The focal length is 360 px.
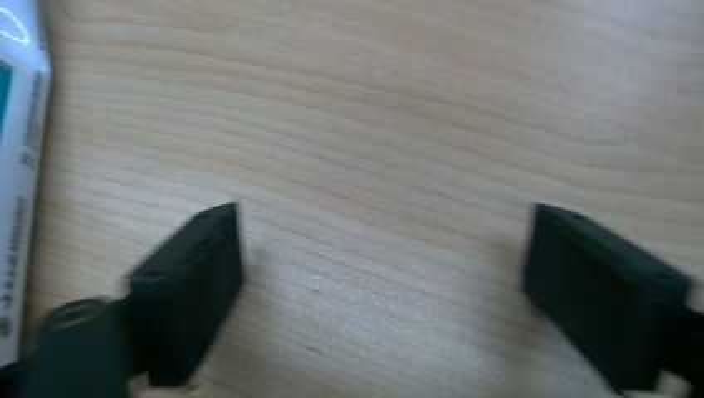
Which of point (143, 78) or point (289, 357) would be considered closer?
point (289, 357)

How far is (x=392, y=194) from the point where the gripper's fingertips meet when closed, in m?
0.009

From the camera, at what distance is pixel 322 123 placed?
12.8 centimetres

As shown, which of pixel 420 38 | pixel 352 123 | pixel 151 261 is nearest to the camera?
pixel 151 261

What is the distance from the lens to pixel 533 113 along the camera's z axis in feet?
0.427

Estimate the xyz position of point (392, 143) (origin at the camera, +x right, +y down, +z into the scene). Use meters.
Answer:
(0.014, -0.019, 0.124)

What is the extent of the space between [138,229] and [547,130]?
14.0cm

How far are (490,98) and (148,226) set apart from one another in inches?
4.93

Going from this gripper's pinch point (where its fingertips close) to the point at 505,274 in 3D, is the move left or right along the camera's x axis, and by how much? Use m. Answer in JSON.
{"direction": "right", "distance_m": 0.036}

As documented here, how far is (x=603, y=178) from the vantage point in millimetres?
118

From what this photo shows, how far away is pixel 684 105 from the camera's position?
132mm

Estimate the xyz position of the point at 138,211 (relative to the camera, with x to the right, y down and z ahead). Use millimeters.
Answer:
(-67, 4, 113)

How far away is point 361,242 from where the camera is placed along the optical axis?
0.109 meters

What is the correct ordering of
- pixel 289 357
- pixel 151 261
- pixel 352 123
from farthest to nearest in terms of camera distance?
pixel 352 123
pixel 289 357
pixel 151 261

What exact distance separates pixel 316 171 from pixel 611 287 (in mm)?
84

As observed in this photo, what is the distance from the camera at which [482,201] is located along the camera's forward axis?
114mm

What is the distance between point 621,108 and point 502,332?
0.318 feet

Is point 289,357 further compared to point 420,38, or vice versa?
point 420,38

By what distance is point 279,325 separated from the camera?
0.099 m

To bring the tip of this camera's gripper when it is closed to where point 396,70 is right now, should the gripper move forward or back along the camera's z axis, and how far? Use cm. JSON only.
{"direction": "forward", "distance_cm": 2.7}

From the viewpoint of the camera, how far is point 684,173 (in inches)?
4.69

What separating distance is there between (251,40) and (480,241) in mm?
118

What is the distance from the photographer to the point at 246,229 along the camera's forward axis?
0.365ft

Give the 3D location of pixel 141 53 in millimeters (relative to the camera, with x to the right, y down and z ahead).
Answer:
(-84, -58, 144)

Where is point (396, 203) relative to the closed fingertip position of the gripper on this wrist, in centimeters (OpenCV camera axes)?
(0.5, -0.5, 0.2)

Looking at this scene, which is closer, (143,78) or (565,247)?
(565,247)

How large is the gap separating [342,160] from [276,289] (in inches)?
1.84
